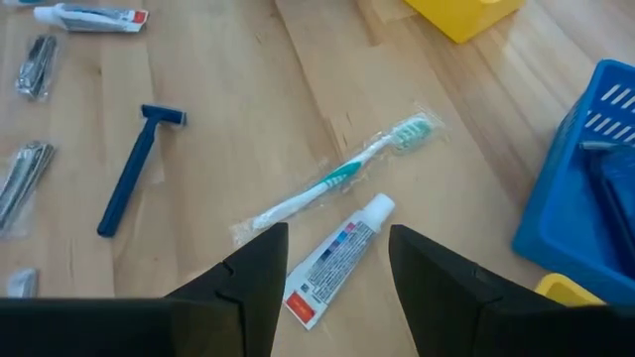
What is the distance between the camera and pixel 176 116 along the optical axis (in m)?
0.272

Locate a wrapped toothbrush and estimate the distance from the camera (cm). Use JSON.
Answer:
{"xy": [337, 178], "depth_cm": 24.7}

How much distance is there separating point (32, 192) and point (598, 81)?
1.399 ft

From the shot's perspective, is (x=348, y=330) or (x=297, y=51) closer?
(x=348, y=330)

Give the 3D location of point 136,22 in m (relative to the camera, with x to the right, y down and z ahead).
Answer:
(-0.181, -0.161, 0.325)

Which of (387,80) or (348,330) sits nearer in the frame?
(348,330)

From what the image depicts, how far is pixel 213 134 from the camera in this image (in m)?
0.274

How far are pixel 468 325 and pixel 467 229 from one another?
0.192 meters

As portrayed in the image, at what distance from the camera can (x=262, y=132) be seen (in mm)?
273

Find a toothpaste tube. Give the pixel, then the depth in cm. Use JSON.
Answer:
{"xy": [337, 260], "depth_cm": 21.2}

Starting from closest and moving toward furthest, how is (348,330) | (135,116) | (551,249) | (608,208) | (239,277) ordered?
(239,277) < (551,249) < (348,330) < (608,208) < (135,116)

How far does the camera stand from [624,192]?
240mm

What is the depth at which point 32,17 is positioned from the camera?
0.341 meters

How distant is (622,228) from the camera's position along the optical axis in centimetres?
22.2

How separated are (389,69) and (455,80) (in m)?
0.060

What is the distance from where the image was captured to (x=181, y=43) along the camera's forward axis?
0.319 metres

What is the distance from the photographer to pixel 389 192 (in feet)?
0.814

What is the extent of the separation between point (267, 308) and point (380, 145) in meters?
0.202

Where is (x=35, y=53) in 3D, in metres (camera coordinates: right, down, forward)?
(-0.268, -0.123, 0.307)
